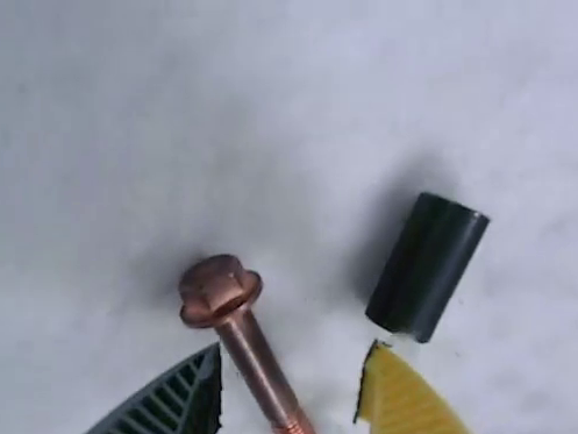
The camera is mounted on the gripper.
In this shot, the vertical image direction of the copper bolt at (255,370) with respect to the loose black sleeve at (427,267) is down.
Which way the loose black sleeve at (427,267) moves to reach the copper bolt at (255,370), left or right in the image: left.
